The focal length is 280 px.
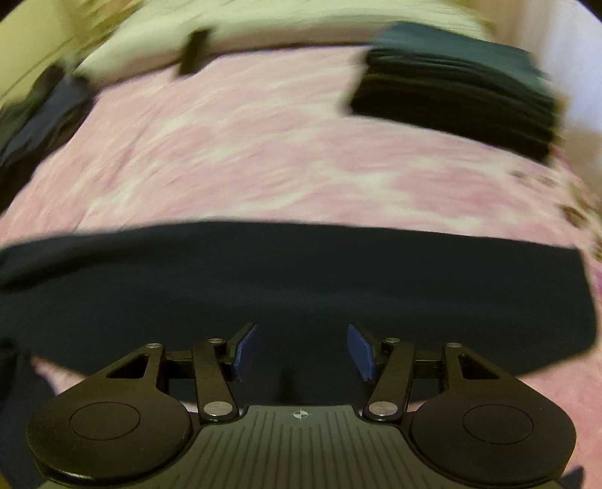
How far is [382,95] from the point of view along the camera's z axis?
1.135ft

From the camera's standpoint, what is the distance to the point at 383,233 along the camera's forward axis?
274mm

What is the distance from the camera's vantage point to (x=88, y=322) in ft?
0.816

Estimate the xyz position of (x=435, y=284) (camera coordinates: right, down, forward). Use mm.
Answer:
(131, 26, 235)

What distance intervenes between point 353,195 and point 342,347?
176 mm

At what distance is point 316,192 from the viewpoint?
1.047 feet

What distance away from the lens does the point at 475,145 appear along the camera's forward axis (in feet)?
1.030

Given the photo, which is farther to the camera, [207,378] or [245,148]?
[245,148]

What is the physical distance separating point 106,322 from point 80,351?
0.174 feet

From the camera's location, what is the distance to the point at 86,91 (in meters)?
0.587

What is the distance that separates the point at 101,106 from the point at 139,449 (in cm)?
87.9

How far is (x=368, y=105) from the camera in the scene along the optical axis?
373 millimetres

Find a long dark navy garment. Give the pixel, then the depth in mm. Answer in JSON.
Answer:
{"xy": [301, 278], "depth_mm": 255}

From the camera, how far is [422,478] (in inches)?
1.31

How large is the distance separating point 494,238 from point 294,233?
22.4 cm

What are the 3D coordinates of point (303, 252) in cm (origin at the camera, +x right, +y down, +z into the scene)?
(0.8, -0.5, 27.1)

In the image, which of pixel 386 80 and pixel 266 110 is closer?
pixel 386 80

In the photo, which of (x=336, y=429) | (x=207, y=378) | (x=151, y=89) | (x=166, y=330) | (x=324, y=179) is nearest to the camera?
(x=336, y=429)
